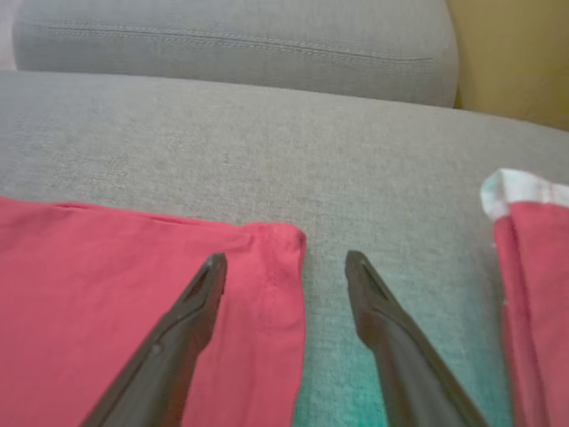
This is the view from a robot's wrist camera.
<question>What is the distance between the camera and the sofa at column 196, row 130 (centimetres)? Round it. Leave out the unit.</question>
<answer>17</answer>
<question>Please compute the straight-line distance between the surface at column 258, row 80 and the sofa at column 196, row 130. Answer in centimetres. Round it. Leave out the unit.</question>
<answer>18</answer>
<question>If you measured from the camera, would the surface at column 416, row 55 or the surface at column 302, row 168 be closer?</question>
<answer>surface at column 302, row 168</answer>
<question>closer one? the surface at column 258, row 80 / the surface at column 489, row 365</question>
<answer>surface at column 489, row 365</answer>
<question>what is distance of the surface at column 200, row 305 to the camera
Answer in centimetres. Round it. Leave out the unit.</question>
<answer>8</answer>
